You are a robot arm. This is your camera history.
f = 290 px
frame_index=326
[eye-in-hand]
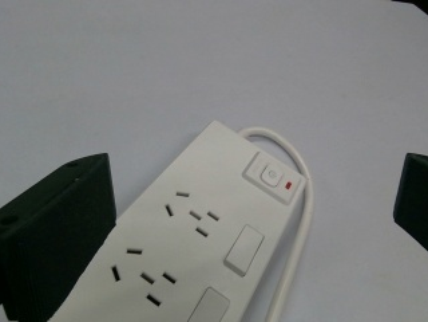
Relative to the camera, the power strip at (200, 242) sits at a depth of 168 mm.
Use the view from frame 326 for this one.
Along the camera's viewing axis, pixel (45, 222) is 64 mm out.
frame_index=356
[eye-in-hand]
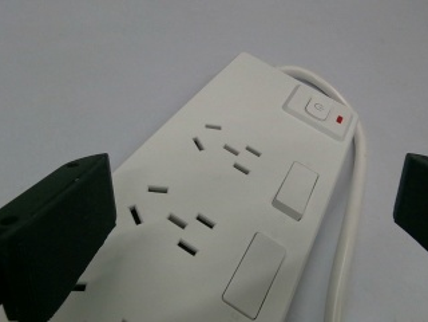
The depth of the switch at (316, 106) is 165 mm.
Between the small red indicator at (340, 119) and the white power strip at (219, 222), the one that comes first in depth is the white power strip.
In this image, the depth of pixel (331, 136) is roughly 156 mm.
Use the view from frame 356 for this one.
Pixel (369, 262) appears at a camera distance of 145 mm.
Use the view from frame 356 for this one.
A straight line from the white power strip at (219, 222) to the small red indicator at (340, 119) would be 97 mm long.
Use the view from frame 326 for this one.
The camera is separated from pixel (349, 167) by 266 mm.
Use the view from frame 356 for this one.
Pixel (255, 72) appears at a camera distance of 177 mm.
